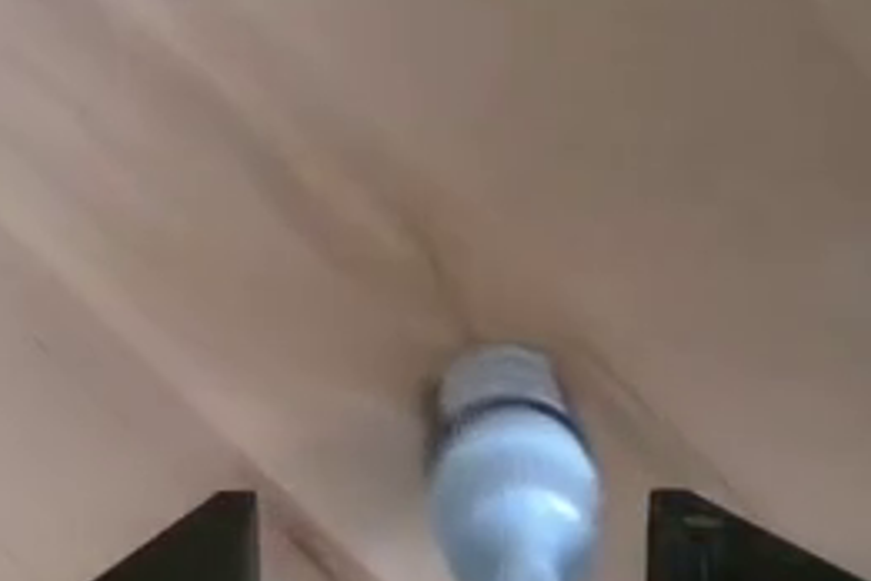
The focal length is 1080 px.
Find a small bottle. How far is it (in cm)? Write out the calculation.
Position in the image: (518, 492)
Endpoints: (432, 484), (599, 484)
Apparent size = 599 - 432 = 167 px
Actual size: about 1.7 cm
Distance from the camera = focal length * actual size / apparent size = 1080 * 1.7 / 167 = 11.0 cm
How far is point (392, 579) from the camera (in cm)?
15.3
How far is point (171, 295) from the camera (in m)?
0.143
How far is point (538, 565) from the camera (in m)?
0.106
